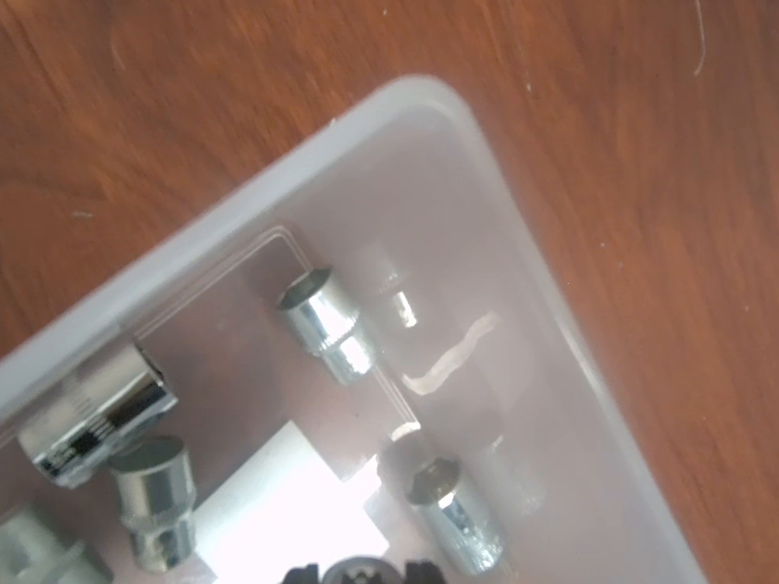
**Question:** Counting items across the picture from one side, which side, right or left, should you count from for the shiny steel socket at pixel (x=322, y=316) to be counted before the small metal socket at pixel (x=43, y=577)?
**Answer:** Right.

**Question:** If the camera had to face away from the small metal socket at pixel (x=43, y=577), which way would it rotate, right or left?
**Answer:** Right.

